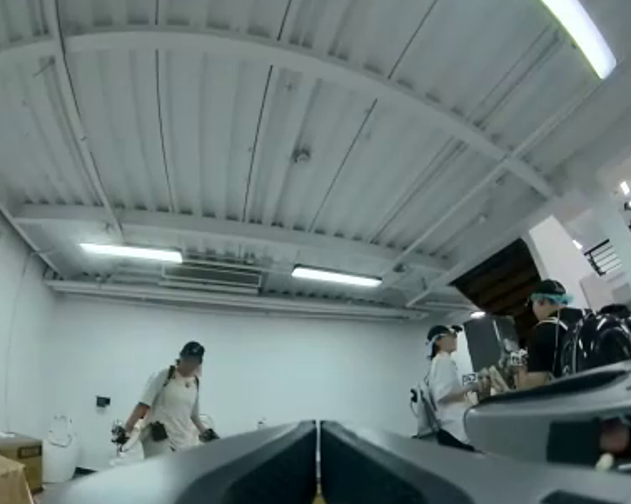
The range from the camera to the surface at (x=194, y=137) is 177.0 centimeters.
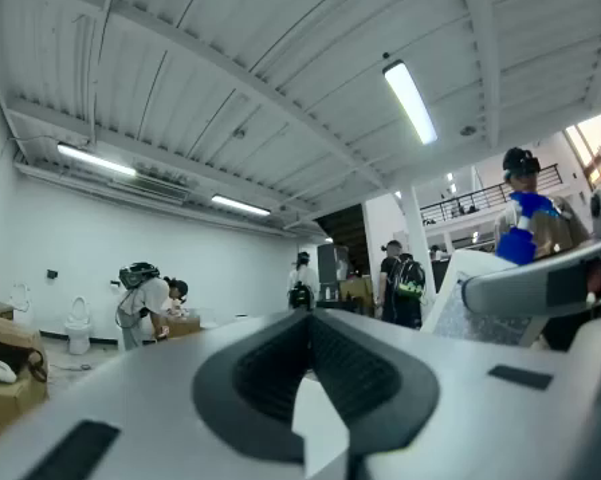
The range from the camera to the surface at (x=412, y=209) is 288.5 centimeters.
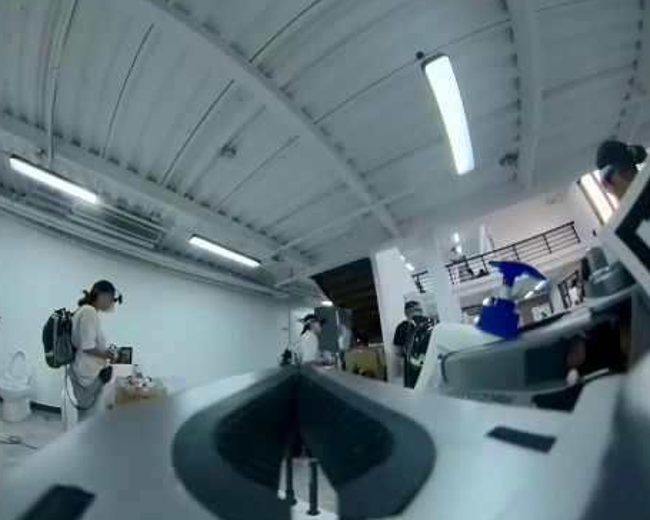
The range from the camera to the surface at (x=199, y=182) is 203.2 centimeters.
